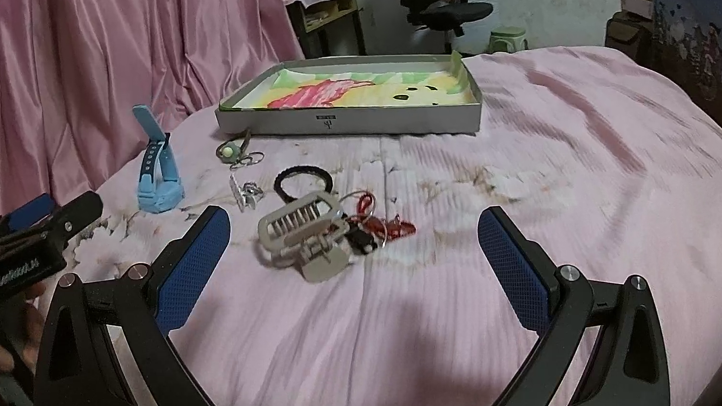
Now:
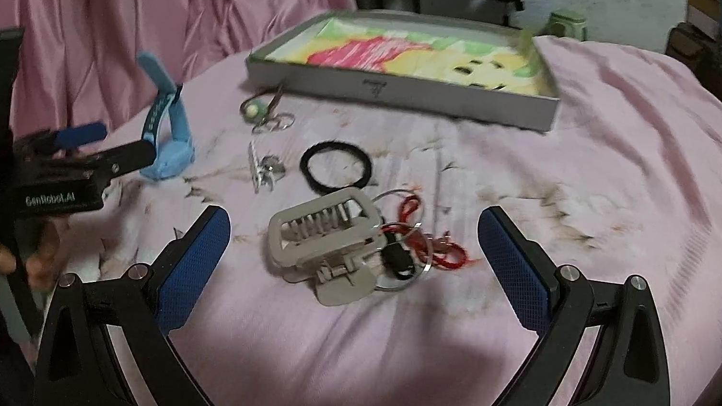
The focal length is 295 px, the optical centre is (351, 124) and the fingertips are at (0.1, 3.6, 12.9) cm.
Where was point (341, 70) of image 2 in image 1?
[297, 109]
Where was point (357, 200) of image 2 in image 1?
[323, 199]
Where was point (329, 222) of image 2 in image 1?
[304, 220]
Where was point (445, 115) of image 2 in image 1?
[387, 134]
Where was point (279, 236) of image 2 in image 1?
[266, 232]
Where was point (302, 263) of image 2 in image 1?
[288, 247]
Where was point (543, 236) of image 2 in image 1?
[477, 204]
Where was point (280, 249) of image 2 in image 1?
[269, 240]
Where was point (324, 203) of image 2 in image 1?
[298, 205]
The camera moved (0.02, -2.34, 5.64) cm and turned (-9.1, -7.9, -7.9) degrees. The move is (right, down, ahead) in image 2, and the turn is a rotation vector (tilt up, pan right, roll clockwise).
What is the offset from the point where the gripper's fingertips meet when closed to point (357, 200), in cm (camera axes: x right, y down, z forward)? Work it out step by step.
Match in image 1: (323, 199)
Lens distortion: small
Corrected for the turn = (323, 199) rotated by (9.1, 7.9, 7.9) degrees = (357, 149)
Shift in y = 149 − 200 = -51 px
Pixels from centre = 149 − 124 = 25 px
Depth = (focal length × move down − pixels from centre × move ahead) ÷ shift = (295 × (-2.34) − 25 × 5.64) ÷ (-51) = (-690.3 − 141) ÷ (-51) = -831.3 ÷ (-51) = 16.3 cm
Right of the camera = (x − centre x) × depth ÷ focal length = (357 − 351) × 16.3 ÷ 295 = 0.3 cm
Down from the camera = (y − centre y) × depth ÷ focal length = (200 − 124) × 16.3 ÷ 295 = 4.2 cm
Offset = (right, down, depth) − fingertips = (0.3, 4.2, 16.3) − (0.1, 3.6, 12.9) = (0.2, 0.6, 3.4) cm
Is that point where the fingertips would close? no
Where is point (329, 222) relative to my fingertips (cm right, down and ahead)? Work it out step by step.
Match in image 1: (304, 220)
Lens distortion: small
Corrected for the turn = (304, 220) rotated by (9.1, 7.9, 7.9) degrees = (337, 165)
Shift in y = 165 − 222 = -57 px
Pixels from centre = 165 − 124 = 41 px
Depth = (focal length × move down − pixels from centre × move ahead) ÷ shift = (295 × (-2.34) − 41 × 5.64) ÷ (-57) = (-690.3 − 231.24) ÷ (-57) = -921.54 ÷ (-57) = 16.2 cm
Right of the camera ≈ -1.3 cm
Down from the camera ≈ 5.6 cm
Offset = (right, down, depth) − fingertips = (-1.3, 5.6, 16.2) − (0.1, 3.6, 12.9) = (-1.4, 2.0, 3.3) cm
Is that point where the fingertips would close? no
